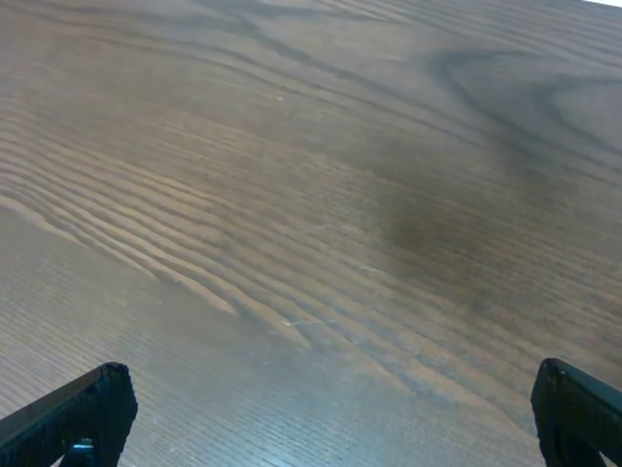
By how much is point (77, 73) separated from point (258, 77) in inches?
7.52

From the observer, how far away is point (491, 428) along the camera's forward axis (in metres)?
0.263

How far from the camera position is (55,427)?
0.076 m

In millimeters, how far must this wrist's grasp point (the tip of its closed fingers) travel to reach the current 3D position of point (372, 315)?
209

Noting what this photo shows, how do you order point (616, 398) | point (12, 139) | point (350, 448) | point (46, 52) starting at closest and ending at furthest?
point (616, 398) < point (350, 448) < point (12, 139) < point (46, 52)

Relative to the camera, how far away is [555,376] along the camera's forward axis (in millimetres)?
81

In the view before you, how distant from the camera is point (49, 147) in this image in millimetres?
400

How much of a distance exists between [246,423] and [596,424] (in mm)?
262

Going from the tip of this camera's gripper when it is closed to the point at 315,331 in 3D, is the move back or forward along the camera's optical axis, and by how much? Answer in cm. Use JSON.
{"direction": "forward", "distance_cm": 20.7}

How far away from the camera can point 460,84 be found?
13.46 inches

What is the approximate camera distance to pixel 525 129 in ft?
1.051

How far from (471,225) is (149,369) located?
261mm

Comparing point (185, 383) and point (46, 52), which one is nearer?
point (185, 383)

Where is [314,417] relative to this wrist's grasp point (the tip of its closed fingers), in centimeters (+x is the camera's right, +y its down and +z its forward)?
(0.0, 9.1, 19.0)

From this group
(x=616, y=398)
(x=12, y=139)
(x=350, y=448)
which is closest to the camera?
(x=616, y=398)

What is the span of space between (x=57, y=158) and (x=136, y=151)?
0.080 m

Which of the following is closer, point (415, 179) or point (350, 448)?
point (350, 448)

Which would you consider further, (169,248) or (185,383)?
(169,248)

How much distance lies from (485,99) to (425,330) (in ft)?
0.626

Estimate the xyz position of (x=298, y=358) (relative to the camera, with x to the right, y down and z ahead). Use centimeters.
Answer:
(-0.9, 8.9, 29.9)

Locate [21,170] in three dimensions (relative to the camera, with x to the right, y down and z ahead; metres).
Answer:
(-0.269, -0.059, 0.397)

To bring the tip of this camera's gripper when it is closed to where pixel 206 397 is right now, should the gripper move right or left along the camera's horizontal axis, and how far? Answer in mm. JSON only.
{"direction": "left", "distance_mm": 76}

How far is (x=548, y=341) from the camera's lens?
273 mm

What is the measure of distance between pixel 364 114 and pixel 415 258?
12.9cm

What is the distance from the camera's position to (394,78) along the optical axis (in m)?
0.355

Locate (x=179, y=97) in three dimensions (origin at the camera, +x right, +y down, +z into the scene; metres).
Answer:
(-0.121, -0.125, 0.390)

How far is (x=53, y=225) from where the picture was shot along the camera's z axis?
14.63 inches
